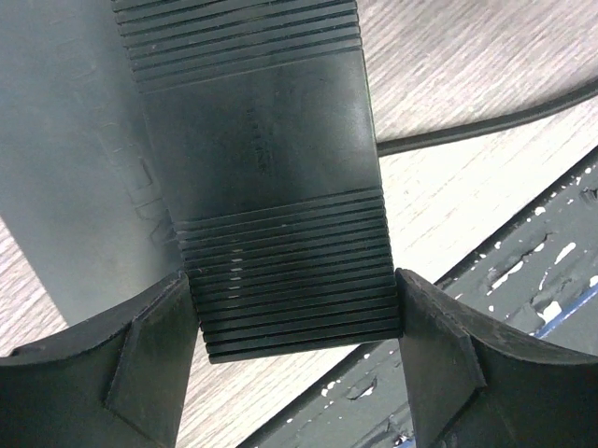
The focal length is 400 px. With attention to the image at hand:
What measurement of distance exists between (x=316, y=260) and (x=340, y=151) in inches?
1.34

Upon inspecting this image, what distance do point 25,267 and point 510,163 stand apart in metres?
0.22

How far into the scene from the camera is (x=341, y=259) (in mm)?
125

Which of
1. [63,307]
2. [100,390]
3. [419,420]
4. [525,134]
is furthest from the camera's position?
[525,134]

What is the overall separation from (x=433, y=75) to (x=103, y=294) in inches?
6.48

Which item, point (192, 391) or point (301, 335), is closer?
point (301, 335)

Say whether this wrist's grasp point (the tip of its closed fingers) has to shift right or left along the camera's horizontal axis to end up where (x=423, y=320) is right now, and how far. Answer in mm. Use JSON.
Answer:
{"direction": "right", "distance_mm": 35}

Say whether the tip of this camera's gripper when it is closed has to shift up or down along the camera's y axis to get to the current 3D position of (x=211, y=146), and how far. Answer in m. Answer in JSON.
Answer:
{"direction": "up", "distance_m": 0.042}

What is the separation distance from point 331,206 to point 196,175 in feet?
0.14

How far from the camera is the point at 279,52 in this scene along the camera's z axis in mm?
113

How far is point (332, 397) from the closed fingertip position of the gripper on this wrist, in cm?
9.4

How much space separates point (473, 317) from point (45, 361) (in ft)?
0.28

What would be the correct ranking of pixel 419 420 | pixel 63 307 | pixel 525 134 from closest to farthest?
pixel 419 420 → pixel 63 307 → pixel 525 134

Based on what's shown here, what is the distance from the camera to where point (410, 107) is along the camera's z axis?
179 millimetres

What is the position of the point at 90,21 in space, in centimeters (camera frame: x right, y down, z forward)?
(-6.8, -6.6, 13.2)

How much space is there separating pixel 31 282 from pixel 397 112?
175 mm

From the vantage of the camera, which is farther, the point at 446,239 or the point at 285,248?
the point at 446,239

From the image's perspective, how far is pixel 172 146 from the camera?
0.12m

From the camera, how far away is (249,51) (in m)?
0.11

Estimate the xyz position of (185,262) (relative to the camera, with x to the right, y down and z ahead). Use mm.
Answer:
(-36, 12, 127)

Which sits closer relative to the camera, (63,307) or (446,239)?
(63,307)

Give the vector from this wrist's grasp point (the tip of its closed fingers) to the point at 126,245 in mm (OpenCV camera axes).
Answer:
(-63, -11, 1)

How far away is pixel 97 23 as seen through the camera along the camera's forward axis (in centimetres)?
13.2

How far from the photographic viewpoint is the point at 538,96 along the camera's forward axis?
0.614 ft

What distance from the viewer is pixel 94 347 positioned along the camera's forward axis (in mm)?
74

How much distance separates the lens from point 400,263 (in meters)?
0.20

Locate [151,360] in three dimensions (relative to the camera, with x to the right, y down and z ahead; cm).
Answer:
(-3.6, 3.4, 9.9)
